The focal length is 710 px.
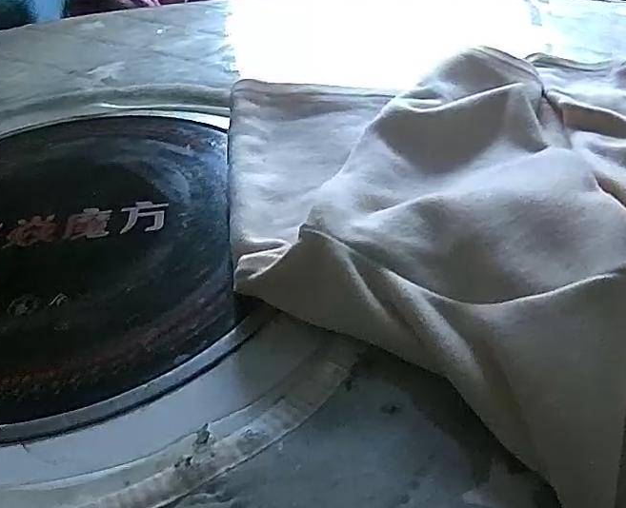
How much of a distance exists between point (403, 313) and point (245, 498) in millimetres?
75

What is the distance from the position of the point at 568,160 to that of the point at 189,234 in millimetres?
151

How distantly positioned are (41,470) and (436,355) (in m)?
0.122

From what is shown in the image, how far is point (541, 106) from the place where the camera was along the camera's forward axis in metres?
0.372

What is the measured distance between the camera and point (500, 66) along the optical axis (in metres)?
0.385

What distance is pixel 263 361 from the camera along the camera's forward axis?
8.98 inches

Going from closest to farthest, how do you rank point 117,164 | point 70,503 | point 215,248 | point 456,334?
point 70,503 < point 456,334 < point 215,248 < point 117,164

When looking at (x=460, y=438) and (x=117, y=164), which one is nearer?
(x=460, y=438)

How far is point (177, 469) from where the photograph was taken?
0.624 ft

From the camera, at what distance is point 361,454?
19.4cm

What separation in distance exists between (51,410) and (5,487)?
33mm

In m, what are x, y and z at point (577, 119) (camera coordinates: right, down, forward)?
(0.137, -0.073, 0.350)

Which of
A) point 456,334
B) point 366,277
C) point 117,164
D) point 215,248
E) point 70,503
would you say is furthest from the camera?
point 117,164

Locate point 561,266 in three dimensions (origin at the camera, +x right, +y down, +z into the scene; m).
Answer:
(0.069, 0.002, 0.192)

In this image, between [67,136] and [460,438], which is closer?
[460,438]

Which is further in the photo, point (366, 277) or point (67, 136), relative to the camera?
point (67, 136)

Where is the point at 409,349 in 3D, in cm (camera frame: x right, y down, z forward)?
(2.9, 2.9, 21.6)

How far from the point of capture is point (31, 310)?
254 mm

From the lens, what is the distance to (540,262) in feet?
0.653

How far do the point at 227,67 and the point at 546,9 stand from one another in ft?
0.987

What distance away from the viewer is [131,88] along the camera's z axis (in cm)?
41.9

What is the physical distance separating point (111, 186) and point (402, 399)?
0.605 ft

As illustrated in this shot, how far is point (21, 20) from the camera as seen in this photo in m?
1.146
